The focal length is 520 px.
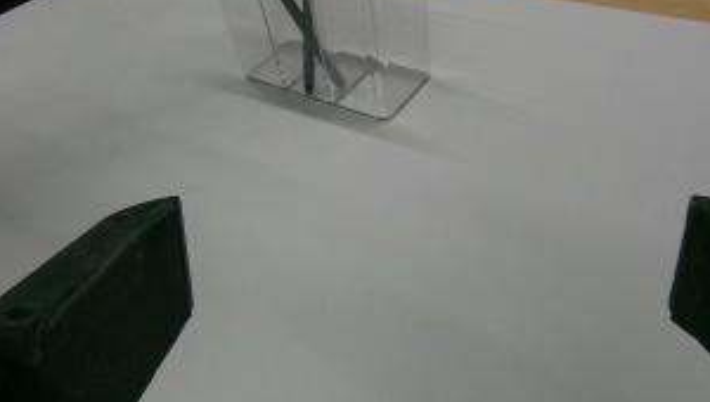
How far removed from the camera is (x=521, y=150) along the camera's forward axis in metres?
0.286

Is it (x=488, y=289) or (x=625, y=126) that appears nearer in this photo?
(x=488, y=289)

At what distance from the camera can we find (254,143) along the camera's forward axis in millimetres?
325

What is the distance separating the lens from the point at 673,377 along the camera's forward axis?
0.190 metres

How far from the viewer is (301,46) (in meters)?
0.313

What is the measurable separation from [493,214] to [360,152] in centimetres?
8.9

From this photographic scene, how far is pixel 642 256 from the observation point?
8.96 inches

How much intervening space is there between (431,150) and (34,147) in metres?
0.266

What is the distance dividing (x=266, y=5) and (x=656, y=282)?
25.7 centimetres

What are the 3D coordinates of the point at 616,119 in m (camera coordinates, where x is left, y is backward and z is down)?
(-0.154, -0.291, -0.048)

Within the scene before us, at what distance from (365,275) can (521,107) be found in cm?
15.1

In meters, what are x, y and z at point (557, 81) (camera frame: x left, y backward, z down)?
(-0.131, -0.324, -0.078)

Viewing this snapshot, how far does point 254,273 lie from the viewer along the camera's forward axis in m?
0.255

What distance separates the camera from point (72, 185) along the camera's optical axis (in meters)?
0.321

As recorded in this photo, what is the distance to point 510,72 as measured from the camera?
33.8 cm

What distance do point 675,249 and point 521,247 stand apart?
0.225ft

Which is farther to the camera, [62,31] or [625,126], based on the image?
[62,31]

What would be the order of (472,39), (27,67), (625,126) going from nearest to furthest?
(625,126), (472,39), (27,67)

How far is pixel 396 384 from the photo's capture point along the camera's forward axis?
20.6 cm

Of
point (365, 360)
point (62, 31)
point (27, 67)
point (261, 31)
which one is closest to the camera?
point (365, 360)

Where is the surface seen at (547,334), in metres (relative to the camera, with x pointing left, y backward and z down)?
(-0.080, -0.210, 0.055)

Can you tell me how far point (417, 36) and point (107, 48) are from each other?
282 mm
